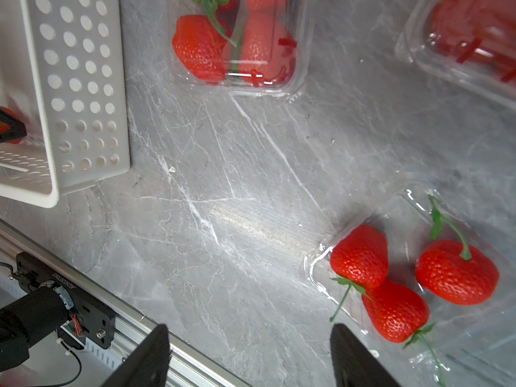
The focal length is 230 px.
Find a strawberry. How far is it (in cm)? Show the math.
Pixel: (198, 42)
Edges: (178, 19), (225, 77)
Size in the image = √((225 − 178)² + (77 − 19)²) = 75 px
Actual size ≈ 4.9 cm
Depth = focal length × actual size ÷ size in the image = 230 × 4.9 ÷ 75 = 15.0 cm
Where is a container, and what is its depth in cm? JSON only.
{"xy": [263, 67], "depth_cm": 14.7}
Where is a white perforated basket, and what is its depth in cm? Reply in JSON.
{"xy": [38, 53], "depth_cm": 15.6}
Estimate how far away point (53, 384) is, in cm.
47.1
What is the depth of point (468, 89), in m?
0.145
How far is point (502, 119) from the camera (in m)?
0.143
